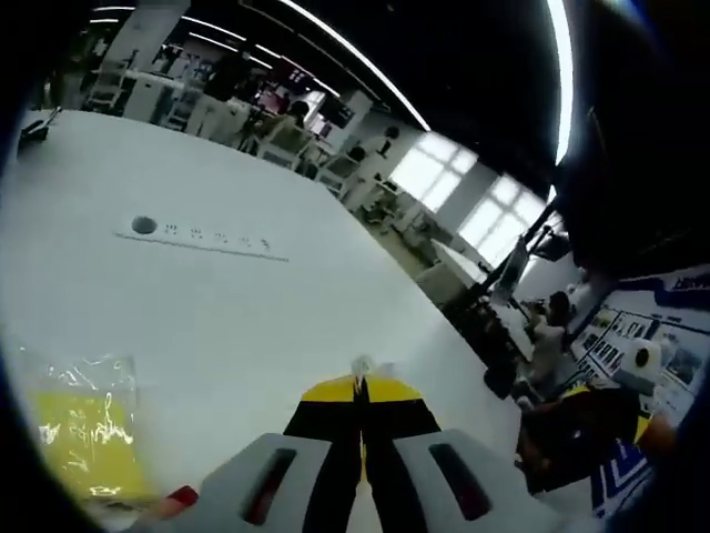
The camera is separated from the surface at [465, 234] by 450 centimeters.
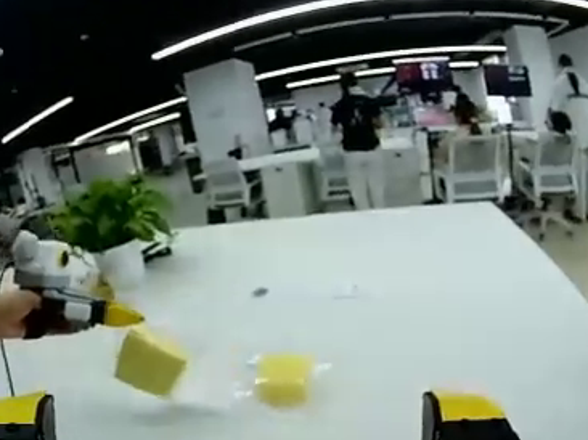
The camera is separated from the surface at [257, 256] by 97 centimeters.
